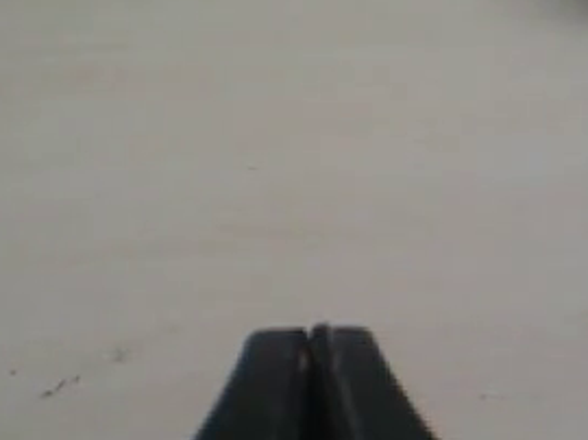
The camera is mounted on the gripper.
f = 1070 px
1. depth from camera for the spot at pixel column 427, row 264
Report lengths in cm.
42.8 centimeters
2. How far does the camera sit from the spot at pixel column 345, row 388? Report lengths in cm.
10.1 centimeters
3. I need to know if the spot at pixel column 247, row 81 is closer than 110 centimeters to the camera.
yep
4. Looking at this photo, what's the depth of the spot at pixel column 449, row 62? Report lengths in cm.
57.0 centimeters
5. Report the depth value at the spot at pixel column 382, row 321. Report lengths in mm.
400 millimeters
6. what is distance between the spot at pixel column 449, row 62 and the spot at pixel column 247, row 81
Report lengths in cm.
11.1 centimeters
